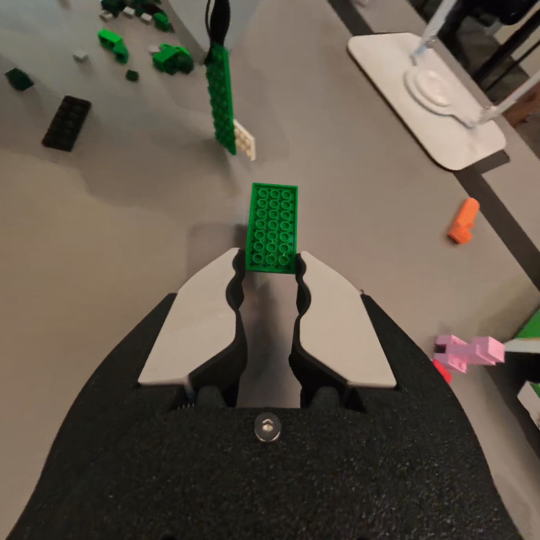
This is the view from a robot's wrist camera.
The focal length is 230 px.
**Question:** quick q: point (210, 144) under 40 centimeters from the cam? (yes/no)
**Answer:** yes

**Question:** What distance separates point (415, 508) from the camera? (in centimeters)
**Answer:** 3.9 centimeters

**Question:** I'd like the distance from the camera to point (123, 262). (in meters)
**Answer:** 0.149 meters

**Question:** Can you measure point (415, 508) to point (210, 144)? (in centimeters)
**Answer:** 23.0 centimeters

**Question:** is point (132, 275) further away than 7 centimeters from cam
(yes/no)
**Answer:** yes

